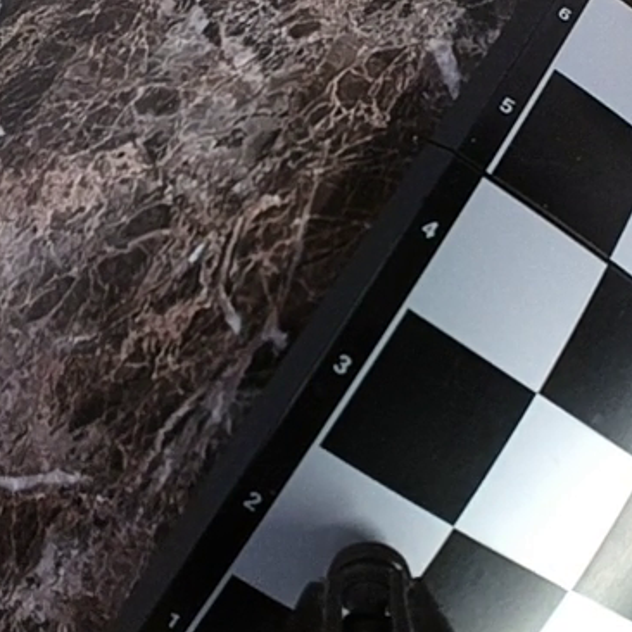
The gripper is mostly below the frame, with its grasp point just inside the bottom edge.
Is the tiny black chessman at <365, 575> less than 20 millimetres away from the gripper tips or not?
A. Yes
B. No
A.

